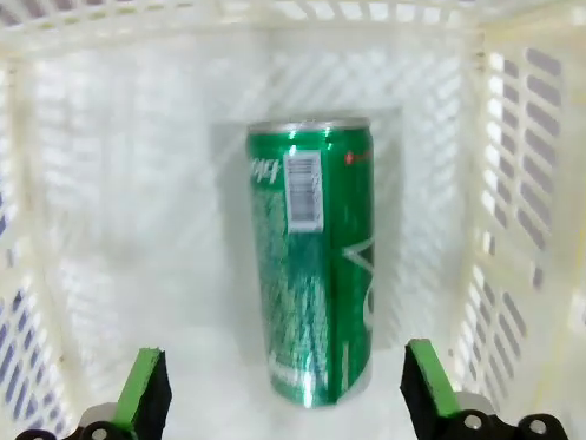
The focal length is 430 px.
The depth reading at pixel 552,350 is one hundred thirty-eight millimetres.
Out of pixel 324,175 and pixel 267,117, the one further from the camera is pixel 267,117.
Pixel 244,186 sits two hundred four millimetres from the camera.
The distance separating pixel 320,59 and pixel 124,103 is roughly ninety-four millimetres.
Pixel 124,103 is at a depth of one hundred eighty-eight millimetres.
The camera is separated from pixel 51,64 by one hundred seventy-nine millimetres.
